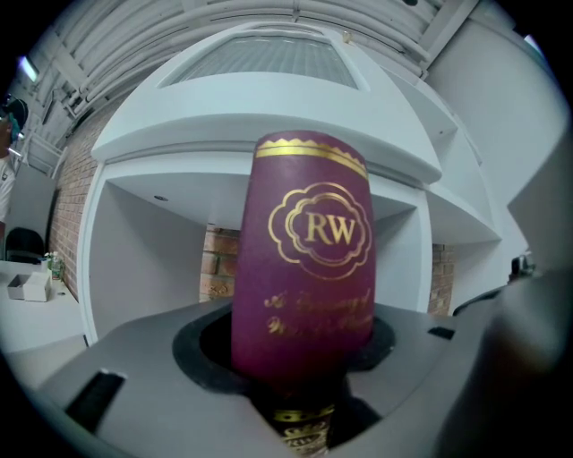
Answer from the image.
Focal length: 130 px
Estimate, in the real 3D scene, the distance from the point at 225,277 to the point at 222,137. ~35.2 centimeters
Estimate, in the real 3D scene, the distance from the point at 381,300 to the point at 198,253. ~30.3 centimeters
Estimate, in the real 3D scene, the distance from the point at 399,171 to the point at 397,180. ~0.7 centimeters
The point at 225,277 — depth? ~33.2 centimeters
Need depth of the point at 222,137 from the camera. ~6.0 centimeters
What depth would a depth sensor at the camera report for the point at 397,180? ~7.5 centimeters
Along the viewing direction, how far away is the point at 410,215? ~8.2 centimeters
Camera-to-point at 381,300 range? ~10.3 centimeters
